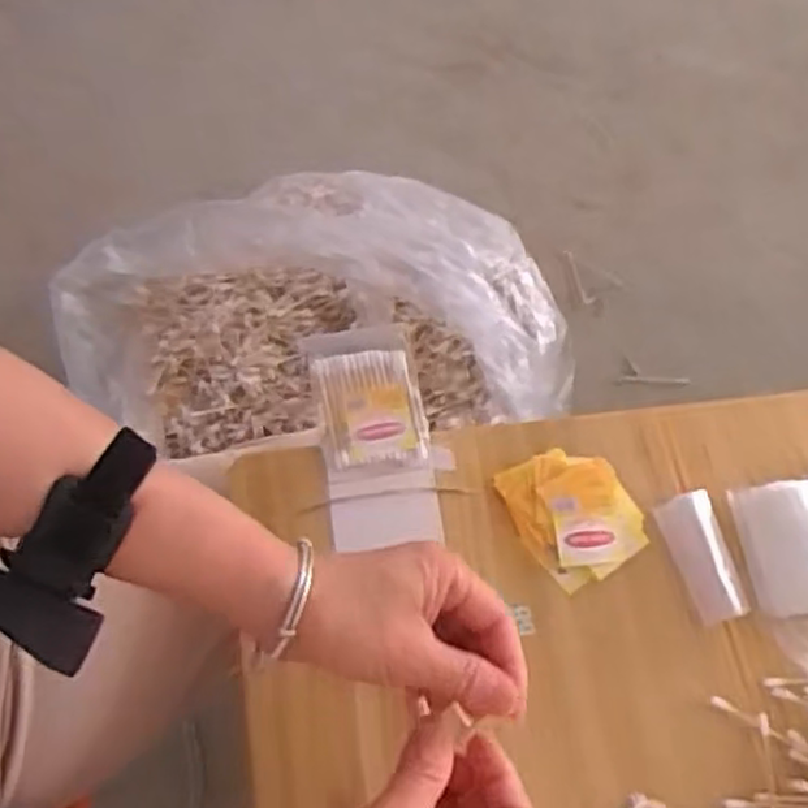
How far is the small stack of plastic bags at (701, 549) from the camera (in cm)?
50.0
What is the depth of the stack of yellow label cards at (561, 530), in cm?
51.6
